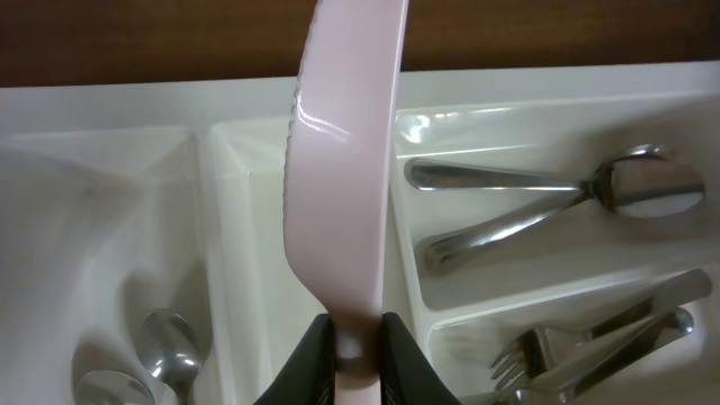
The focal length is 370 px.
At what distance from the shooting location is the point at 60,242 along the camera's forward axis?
0.549 feet

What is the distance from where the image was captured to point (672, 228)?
23.4 centimetres

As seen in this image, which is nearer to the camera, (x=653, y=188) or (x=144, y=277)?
(x=144, y=277)

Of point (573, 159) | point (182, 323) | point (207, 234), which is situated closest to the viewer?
point (207, 234)

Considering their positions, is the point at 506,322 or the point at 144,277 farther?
the point at 506,322

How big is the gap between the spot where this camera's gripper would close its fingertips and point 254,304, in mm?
111

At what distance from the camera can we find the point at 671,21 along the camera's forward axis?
299 millimetres

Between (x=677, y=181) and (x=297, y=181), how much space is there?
259 millimetres

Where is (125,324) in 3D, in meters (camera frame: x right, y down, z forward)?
(-0.116, 0.059, 0.177)

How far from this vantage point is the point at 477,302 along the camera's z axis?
0.172 metres

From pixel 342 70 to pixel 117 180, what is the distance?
0.164 metres

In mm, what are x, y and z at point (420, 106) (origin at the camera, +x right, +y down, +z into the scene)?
(29, -48, 182)

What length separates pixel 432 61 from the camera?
0.804 feet

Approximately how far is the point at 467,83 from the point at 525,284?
0.352ft

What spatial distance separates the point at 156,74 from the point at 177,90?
64 millimetres

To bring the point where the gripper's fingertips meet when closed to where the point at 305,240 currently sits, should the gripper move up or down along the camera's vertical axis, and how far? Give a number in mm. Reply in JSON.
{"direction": "up", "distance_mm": 26}

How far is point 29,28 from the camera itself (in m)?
0.201

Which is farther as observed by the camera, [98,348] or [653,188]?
[653,188]

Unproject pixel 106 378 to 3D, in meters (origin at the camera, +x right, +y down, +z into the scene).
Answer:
(-0.116, 0.079, 0.164)

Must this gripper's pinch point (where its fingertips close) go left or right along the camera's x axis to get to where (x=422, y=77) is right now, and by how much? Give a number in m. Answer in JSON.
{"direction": "right", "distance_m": 0.032}

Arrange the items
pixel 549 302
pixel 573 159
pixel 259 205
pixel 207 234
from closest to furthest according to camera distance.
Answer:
pixel 207 234
pixel 259 205
pixel 549 302
pixel 573 159

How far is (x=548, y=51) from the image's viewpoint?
0.874 ft

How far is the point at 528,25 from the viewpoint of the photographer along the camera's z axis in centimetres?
26.9

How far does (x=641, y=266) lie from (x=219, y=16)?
0.285 m

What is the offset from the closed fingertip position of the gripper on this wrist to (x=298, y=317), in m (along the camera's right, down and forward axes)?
(-0.033, 0.027, 0.099)

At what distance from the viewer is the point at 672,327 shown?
0.784ft

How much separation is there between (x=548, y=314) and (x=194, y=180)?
0.700 ft
